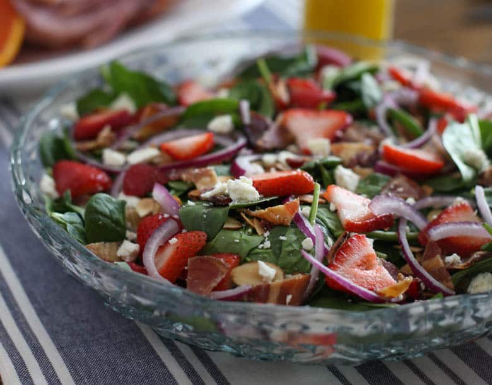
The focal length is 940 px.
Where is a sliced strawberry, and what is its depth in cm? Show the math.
Position in the image: (314, 124)
Endpoints: (284, 126), (351, 121)
Size in the image = √((351 − 284)² + (126 − 121)²) = 67 px
Real size ≈ 3.8 cm
Distance from the camera = focal length × real size ÷ size in the image = 940 × 3.8 ÷ 67 = 53.3 cm
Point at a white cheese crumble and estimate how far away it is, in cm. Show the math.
Position in the image: (242, 189)
Endpoints: (227, 183), (259, 197)
Size in the image = √((259 − 227)² + (197 − 183)²) = 35 px
Real size ≈ 1.6 cm
Distance from the camera = focal length × real size ÷ size in the image = 940 × 1.6 ÷ 35 = 43.0 cm
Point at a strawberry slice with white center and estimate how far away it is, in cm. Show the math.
Position in the image: (359, 265)
Endpoints: (337, 250), (391, 285)
Size in the image = √((391 − 337)² + (285 − 250)²) = 64 px
Real size ≈ 2.9 cm
Distance from the camera = focal length × real size ÷ size in the image = 940 × 2.9 ÷ 64 = 42.6 cm
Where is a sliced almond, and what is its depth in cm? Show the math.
Position in the image: (253, 274)
Endpoints: (231, 275), (283, 272)
Size in the image = √((283 − 231)² + (275 − 272)²) = 52 px
Real size ≈ 2.3 cm
Distance from the camera = focal length × real size ÷ size in the image = 940 × 2.3 ÷ 52 = 41.6 cm
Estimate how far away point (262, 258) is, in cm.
42.4
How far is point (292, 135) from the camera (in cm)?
52.5
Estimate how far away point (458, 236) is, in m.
0.445
